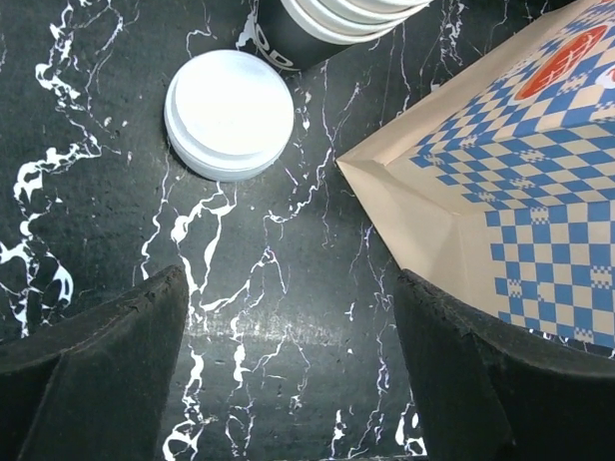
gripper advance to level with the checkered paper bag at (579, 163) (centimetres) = 6.6
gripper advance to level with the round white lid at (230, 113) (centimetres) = 16.6
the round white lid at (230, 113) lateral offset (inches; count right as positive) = -1.7
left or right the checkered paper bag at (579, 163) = right
